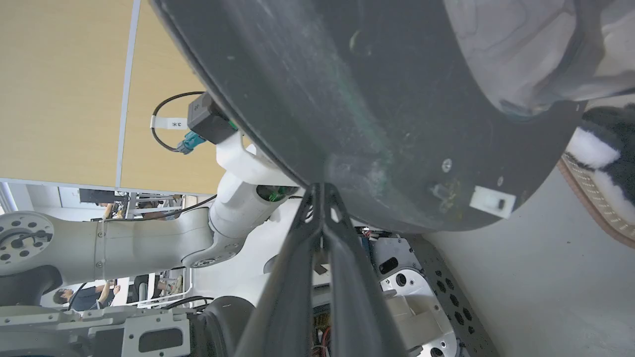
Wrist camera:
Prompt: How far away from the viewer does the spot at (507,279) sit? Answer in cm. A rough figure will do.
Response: approximately 48 cm

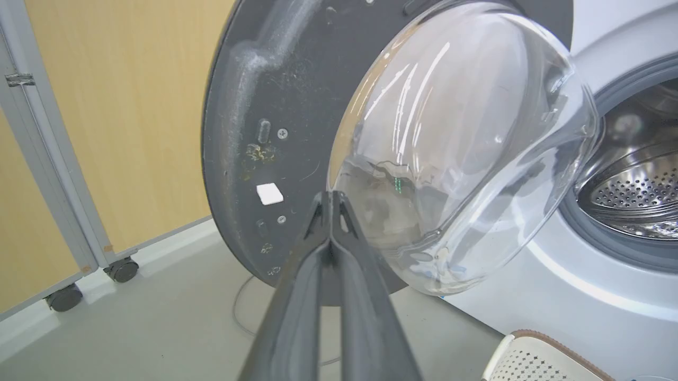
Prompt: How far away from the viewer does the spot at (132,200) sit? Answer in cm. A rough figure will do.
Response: approximately 68 cm

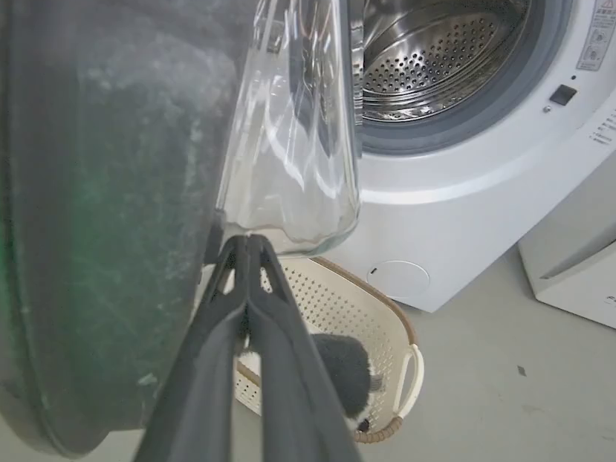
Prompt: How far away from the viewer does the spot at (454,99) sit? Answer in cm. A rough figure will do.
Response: approximately 57 cm

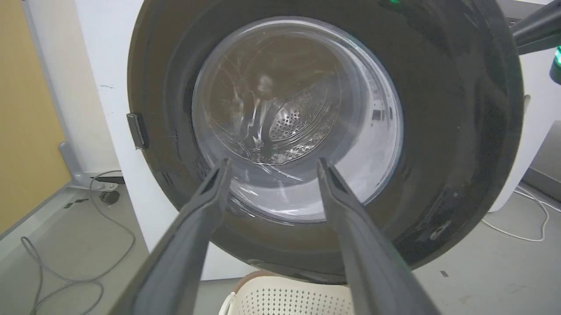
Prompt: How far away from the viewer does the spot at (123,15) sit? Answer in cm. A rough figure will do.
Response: approximately 30 cm

